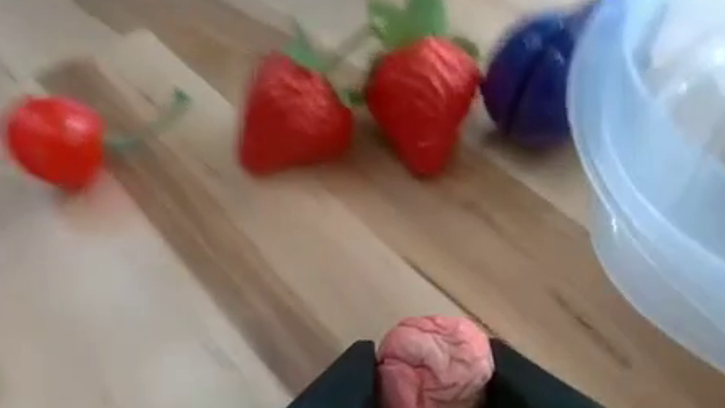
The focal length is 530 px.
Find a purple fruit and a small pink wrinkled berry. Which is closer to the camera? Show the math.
Purple fruit: at (531, 77), depth ≈ 14.0 cm
Small pink wrinkled berry: at (432, 384), depth ≈ 9.0 cm
Depths: 9.0 < 14.0
Closer: small pink wrinkled berry
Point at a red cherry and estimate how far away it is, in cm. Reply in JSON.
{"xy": [56, 141], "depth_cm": 14.3}
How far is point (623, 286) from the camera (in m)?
0.132
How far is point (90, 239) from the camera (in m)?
0.144
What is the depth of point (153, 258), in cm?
14.0
